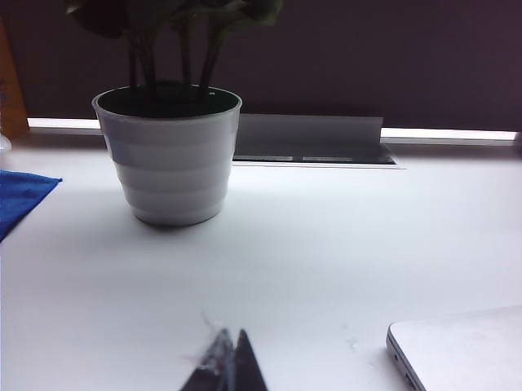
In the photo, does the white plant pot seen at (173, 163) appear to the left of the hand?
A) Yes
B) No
A
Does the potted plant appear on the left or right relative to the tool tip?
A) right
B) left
B
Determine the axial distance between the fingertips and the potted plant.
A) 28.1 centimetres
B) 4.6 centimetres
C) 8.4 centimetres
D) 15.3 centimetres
A
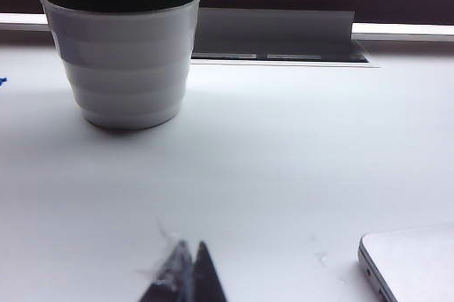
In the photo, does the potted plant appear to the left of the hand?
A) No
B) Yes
B
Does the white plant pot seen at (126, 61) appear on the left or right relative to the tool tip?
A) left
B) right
A
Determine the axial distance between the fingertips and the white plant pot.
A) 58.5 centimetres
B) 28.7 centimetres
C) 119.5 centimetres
B
